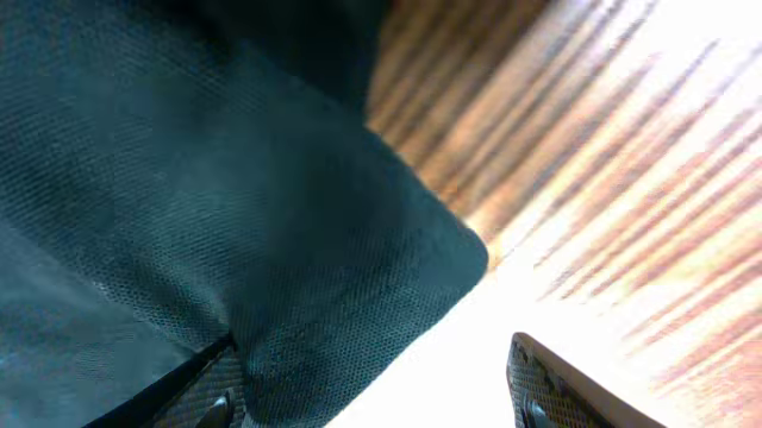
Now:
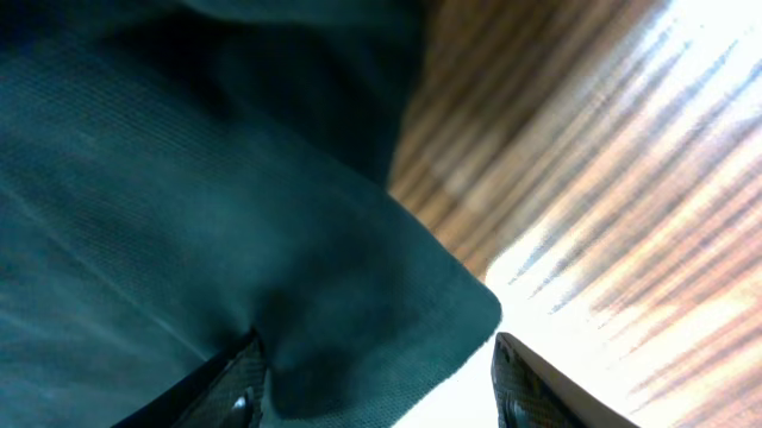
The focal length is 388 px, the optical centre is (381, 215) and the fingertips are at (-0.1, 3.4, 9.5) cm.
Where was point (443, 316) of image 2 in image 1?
[418, 263]
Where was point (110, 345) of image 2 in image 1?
[64, 303]
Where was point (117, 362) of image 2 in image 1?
[74, 322]
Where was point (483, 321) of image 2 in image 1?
[463, 265]
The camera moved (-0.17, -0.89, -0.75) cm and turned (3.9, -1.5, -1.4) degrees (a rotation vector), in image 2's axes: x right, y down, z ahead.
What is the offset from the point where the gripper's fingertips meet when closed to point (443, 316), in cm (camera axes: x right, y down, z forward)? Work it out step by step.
Same point in image 1: (418, 263)
Lens distortion: small
With the camera's turn undone = (418, 263) rotated by (-3.9, 1.5, 1.4) degrees = (427, 291)
Shift in y = 291 - 316 = -25 px
Pixels from centre = 291 - 215 = 76 px
Depth = (focal length × move down - pixels from centre × move ahead) / shift = (388 × (-0.89) - 76 × (-0.75)) / (-25) = (-345.32 - (-57)) / (-25) = -288.32 / (-25) = 11.5 cm
Right of the camera = (x - centre x) × depth / focal length = (443 - 381) × 11.5 / 388 = 1.8 cm
Down from the camera = (y - centre y) × depth / focal length = (316 - 215) × 11.5 / 388 = 3.0 cm
Offset = (right, down, depth) - fingertips = (1.8, 3.0, 11.5) - (-0.1, 3.4, 9.5) = (1.9, -0.4, 2.0) cm
Between the fingers? no
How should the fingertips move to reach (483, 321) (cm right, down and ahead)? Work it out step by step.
Same point in image 1: (463, 265)
Lens distortion: small
With the camera's turn undone = (463, 265) rotated by (-3.9, 1.5, 1.4) degrees = (473, 295)
Shift in y = 295 - 321 = -26 px
Pixels from centre = 295 - 215 = 80 px
Depth = (focal length × move down - pixels from centre × move ahead) / shift = (388 × (-0.89) - 80 × (-0.75)) / (-26) = (-345.32 - (-60)) / (-26) = -285.32 / (-26) = 11.0 cm
Right of the camera = (x - centre x) × depth / focal length = (483 - 381) × 11.0 / 388 = 2.9 cm
Down from the camera = (y - centre y) × depth / focal length = (321 - 215) × 11.0 / 388 = 3.0 cm
Offset = (right, down, depth) - fingertips = (2.9, 3.0, 11.0) - (-0.1, 3.4, 9.5) = (3.0, -0.4, 1.5) cm
Between the fingers? maybe
